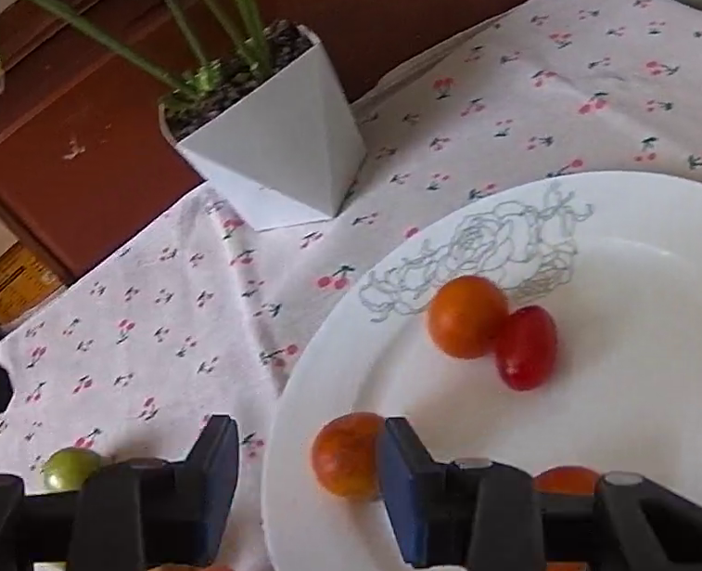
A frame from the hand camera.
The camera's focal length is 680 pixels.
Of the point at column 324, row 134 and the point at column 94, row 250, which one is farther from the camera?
The point at column 94, row 250
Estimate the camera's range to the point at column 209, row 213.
43.0 cm
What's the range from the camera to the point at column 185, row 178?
43.2 cm
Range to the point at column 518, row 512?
8.2 cm
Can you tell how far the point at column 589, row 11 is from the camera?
37.9 cm
